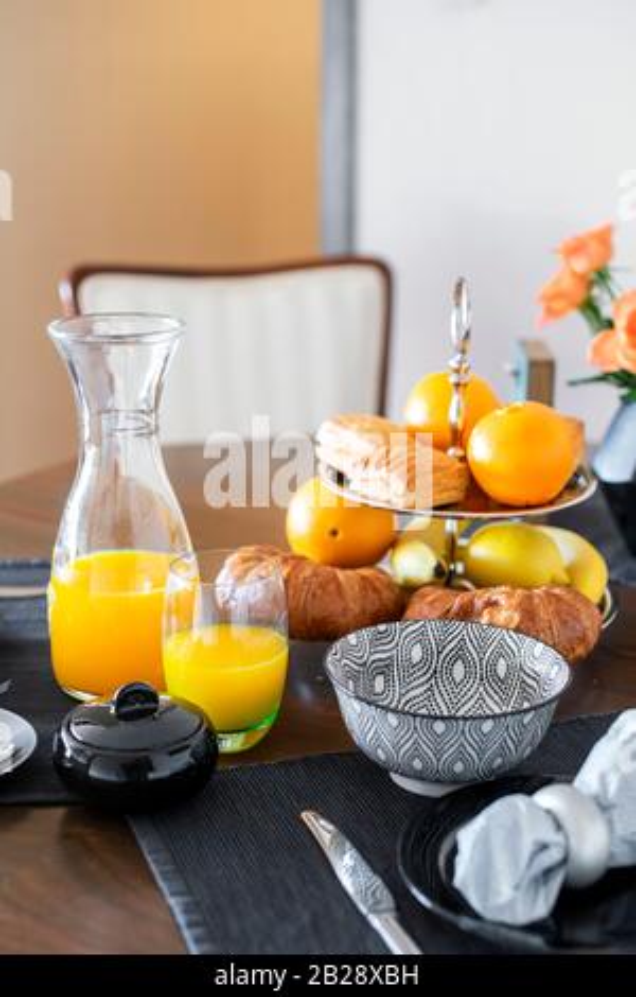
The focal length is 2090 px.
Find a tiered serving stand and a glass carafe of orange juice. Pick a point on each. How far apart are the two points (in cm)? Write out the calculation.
Tiered serving stand: at (475, 495), depth ≈ 148.3 cm
Glass carafe of orange juice: at (113, 505), depth ≈ 141.1 cm
Offset in the image plane ≈ 25.1 cm
Depth offset = 148.3 − 141.1 = 7.2 cm
Straight-line distance = √(offset in the image plane² + depth offset²) = √(25.1² + 7.2²) = 26.1 cm
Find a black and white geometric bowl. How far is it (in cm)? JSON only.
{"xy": [446, 698], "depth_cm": 133.7}
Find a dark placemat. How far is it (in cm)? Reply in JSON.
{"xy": [285, 868], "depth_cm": 118.6}
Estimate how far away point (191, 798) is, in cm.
126.0
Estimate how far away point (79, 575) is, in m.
1.40
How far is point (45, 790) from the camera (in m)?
1.27
